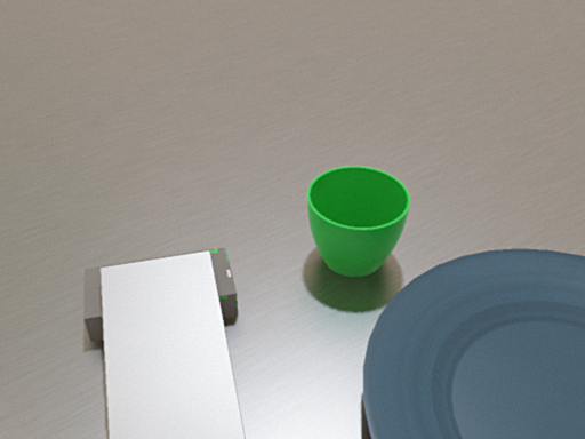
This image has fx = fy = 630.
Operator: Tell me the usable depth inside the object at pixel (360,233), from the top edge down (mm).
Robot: 33 mm.
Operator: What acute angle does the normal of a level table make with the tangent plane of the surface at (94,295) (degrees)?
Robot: 90°.
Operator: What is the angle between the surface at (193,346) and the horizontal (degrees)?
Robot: 10°.
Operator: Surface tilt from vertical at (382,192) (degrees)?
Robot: 7°.
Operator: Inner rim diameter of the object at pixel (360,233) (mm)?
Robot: 45 mm.
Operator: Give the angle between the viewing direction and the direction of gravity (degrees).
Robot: 50°.
